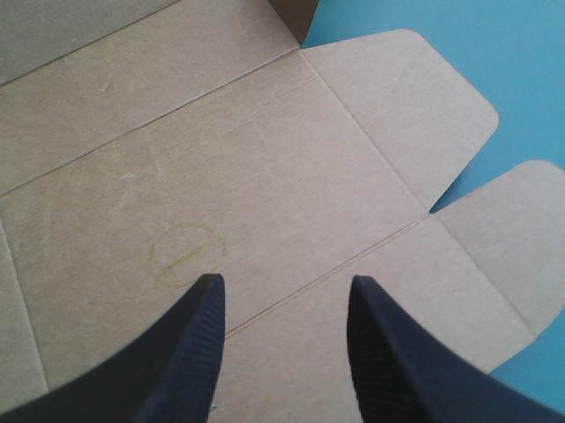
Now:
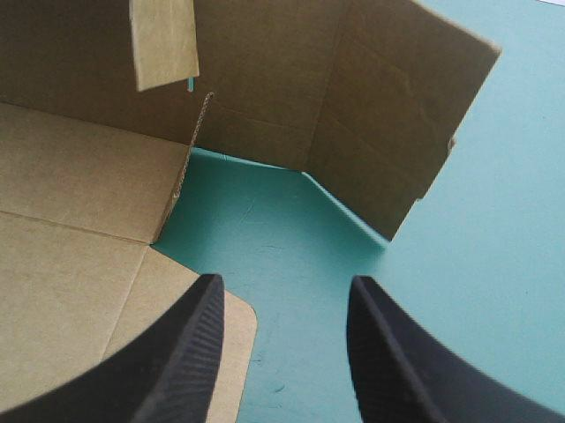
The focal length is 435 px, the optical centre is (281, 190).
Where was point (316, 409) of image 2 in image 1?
hidden
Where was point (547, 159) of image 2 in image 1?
out of view
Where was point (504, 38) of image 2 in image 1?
out of view
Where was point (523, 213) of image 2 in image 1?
out of view
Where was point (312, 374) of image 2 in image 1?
hidden
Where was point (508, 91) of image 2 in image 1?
out of view
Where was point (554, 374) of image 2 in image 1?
out of view
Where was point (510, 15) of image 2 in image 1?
out of view
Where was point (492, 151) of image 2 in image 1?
out of view
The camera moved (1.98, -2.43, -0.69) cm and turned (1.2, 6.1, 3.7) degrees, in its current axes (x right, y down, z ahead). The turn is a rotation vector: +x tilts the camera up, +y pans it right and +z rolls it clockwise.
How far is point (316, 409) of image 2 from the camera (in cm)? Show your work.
In image 1: hidden, so can't triangulate
Depth by eye ≈ 29.2 cm
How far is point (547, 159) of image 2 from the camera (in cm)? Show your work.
In image 1: out of view, so can't triangulate
Depth by eye ≈ 42.8 cm
